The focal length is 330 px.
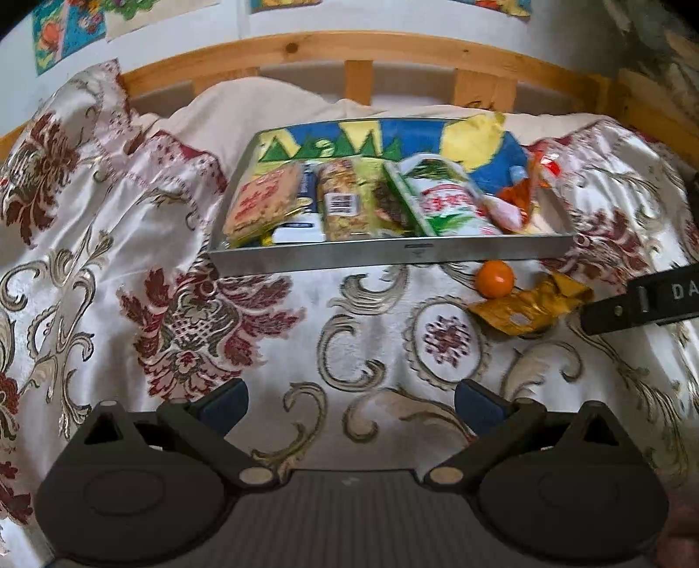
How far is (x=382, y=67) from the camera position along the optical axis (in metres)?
0.433

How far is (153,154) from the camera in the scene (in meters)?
0.309

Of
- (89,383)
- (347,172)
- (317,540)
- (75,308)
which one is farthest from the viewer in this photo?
(347,172)

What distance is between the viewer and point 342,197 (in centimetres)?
29.6

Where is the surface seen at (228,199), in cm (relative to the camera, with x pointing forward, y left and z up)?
(32.0, 13.4, 11.2)

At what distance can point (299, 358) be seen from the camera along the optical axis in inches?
8.81

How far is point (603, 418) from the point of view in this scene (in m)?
0.069

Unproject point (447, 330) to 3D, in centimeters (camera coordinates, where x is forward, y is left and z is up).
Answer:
(23.6, -7.2, -2.0)

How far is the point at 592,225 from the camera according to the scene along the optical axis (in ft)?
0.968

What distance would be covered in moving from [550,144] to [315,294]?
1.351 ft

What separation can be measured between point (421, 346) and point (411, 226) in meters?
0.122

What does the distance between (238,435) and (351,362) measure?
3.63 inches

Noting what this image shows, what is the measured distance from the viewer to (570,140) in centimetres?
37.4

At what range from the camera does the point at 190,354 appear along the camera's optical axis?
0.725 ft

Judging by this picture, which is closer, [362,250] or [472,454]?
[472,454]

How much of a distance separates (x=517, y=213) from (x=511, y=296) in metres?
0.094

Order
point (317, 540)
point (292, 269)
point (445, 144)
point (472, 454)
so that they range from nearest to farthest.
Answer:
point (317, 540) → point (472, 454) → point (292, 269) → point (445, 144)

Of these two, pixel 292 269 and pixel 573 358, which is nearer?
pixel 573 358

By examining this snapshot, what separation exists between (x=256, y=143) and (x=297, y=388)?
0.358 m

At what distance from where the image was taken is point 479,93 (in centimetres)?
44.9

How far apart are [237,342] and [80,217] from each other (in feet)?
0.920

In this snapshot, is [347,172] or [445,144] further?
[445,144]

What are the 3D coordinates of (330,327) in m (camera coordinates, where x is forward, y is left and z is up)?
(0.243, 0.016, -0.018)
